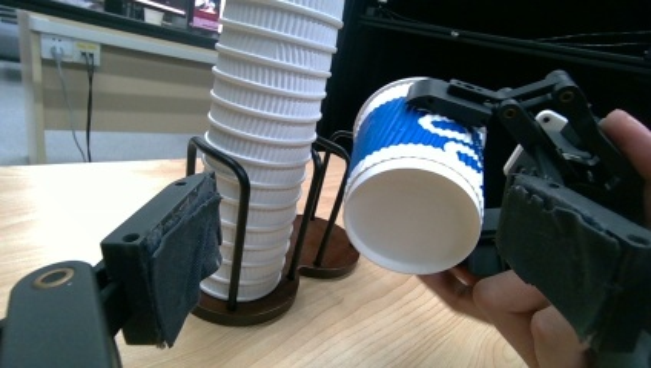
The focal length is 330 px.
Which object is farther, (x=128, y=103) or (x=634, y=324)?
(x=128, y=103)

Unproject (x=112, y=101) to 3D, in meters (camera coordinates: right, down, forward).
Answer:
(-0.860, -0.334, 1.339)

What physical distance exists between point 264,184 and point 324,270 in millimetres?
140

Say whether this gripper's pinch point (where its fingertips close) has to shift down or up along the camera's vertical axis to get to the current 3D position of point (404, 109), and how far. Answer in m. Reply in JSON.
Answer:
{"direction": "up", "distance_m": 0.044}

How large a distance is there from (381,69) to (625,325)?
55.62 inches

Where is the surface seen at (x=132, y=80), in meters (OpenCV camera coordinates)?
(-0.790, -0.426, 1.357)

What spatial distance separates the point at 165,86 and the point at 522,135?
62.02 inches

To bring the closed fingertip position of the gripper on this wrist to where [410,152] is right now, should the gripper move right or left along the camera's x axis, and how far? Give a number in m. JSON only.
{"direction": "right", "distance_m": 0.024}

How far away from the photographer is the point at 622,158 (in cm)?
14.5

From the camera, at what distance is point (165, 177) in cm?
44.6

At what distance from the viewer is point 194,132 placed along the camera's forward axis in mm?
1643

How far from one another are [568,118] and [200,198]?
154mm

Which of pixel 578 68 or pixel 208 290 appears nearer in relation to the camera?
pixel 208 290

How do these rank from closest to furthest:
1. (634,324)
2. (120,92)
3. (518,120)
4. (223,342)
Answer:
(634,324) < (518,120) < (223,342) < (120,92)

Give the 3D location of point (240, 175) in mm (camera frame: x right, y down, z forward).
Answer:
(-53, -5, 208)

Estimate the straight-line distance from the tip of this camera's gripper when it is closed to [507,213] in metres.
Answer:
0.046

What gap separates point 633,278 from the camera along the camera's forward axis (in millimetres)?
60

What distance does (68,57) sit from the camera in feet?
3.875

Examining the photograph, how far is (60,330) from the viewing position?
51 millimetres

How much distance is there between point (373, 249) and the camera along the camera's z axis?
149 millimetres

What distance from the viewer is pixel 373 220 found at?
141 millimetres

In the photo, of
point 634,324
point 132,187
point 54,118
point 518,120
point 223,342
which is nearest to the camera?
point 634,324

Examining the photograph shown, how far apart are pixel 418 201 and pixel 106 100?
5.049ft

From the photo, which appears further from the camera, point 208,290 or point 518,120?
point 208,290

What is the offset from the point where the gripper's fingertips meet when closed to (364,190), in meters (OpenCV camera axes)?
(0.006, -0.005, 0.022)

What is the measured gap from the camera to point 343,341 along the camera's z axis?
26.5 cm

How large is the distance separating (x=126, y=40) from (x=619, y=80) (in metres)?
1.638
